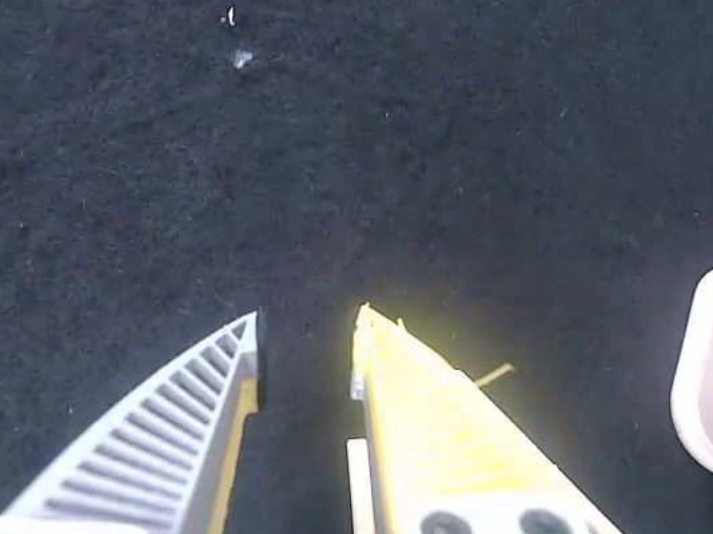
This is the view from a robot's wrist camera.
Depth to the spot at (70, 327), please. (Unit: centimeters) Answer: approximately 16.9 cm
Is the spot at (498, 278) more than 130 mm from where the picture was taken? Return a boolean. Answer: true
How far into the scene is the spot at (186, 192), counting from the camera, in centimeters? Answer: approximately 18.9 cm
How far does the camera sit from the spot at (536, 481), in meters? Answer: approximately 0.088 m
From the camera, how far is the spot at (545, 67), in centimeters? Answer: approximately 23.7 cm
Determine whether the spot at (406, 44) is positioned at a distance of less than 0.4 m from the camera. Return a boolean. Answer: true
